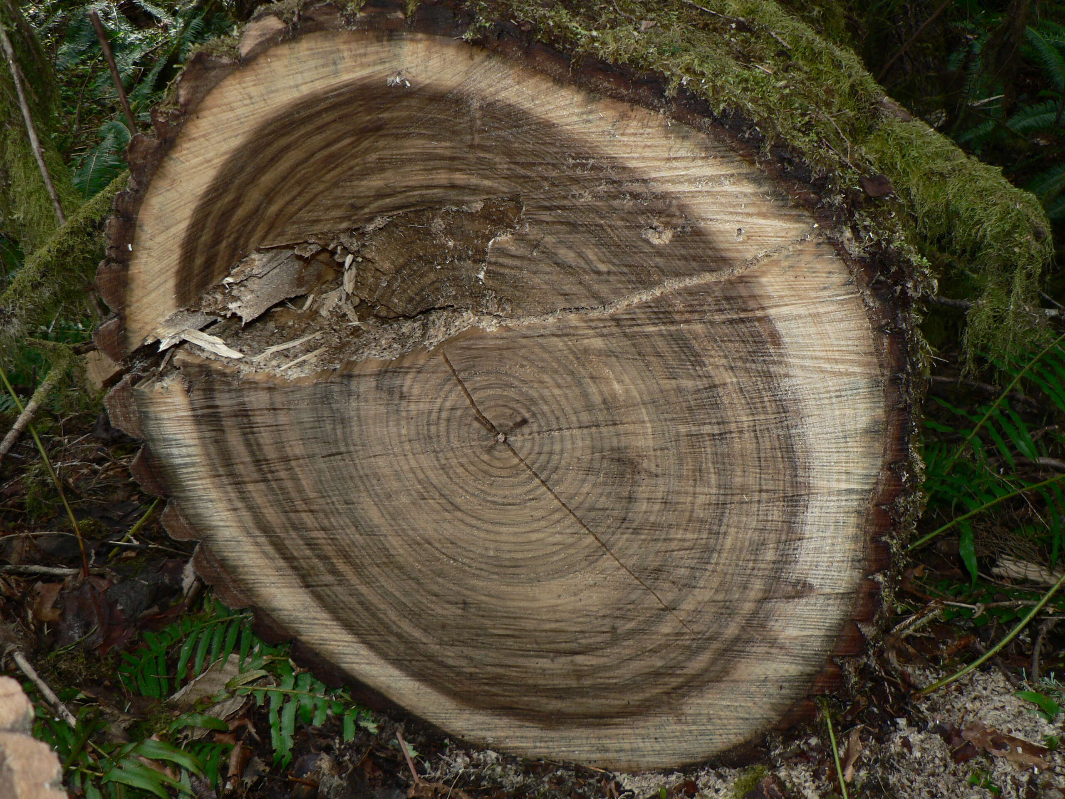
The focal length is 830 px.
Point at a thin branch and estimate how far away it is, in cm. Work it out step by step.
Location: (113, 70)
Edges: (93, 11), (135, 132)
Size in the image = √((135 - 93)² + (132 - 11)²) = 128 px
True size ≈ 11.6 cm
Distance from the camera = focal length × true size / size in the image = 830 × 11.6 / 128 = 75.2 cm
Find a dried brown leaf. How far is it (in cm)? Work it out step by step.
Location: (1005, 746)
Edges: (962, 729), (1049, 764)
Size in the image = √((1049 - 962)² + (764 - 729)²) = 94 px
True size ≈ 7.3 cm
Distance from the camera = focal length × true size / size in the image = 830 × 7.3 / 94 = 64.5 cm
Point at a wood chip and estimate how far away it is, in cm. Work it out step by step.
Location: (284, 346)
Edges: (253, 359), (320, 333)
Size in the image = √((320 - 253)² + (359 - 333)²) = 72 px
True size ≈ 4.9 cm
Distance from the camera = focal length × true size / size in the image = 830 × 4.9 / 72 = 56.5 cm
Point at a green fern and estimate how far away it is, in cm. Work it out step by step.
Location: (102, 160)
Edges: (82, 196), (122, 124)
Size in the image = √((122 - 82)² + (196 - 124)²) = 82 px
True size ≈ 9.3 cm
Distance from the camera = focal length × true size / size in the image = 830 × 9.3 / 82 = 94.1 cm
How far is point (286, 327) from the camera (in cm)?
57.3
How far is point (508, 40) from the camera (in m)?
0.456
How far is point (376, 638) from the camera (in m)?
0.624
